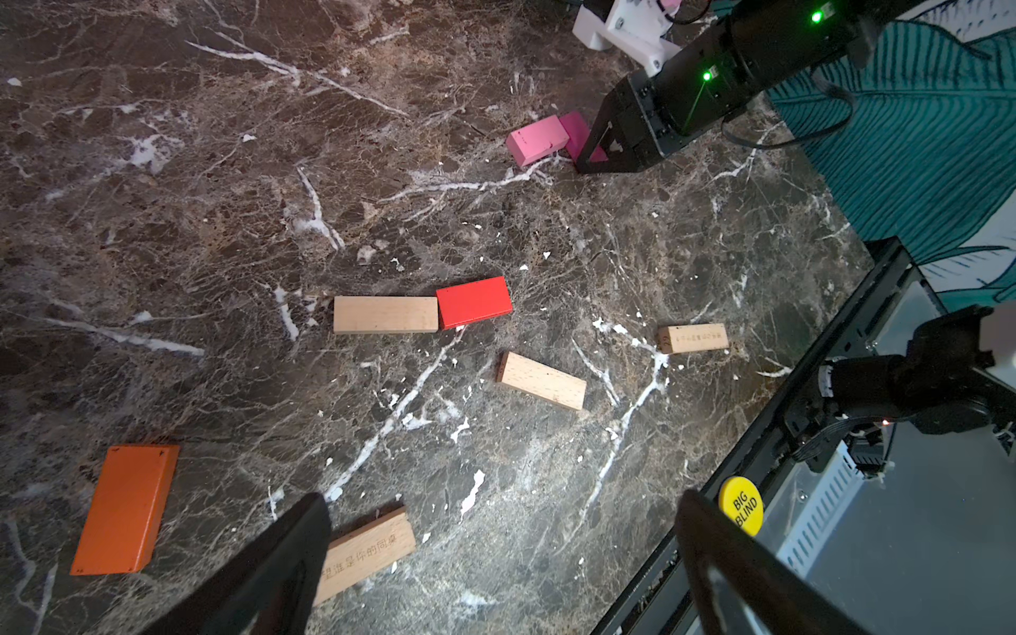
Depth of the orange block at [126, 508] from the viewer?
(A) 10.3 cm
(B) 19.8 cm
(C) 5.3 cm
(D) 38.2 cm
(B) 19.8 cm
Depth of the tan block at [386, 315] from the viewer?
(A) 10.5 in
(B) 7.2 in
(A) 10.5 in
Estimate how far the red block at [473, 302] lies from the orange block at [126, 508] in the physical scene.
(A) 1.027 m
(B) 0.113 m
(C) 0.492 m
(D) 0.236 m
(D) 0.236 m
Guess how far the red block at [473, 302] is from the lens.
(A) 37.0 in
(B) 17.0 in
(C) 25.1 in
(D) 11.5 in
(D) 11.5 in
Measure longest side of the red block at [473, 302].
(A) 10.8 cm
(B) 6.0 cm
(B) 6.0 cm
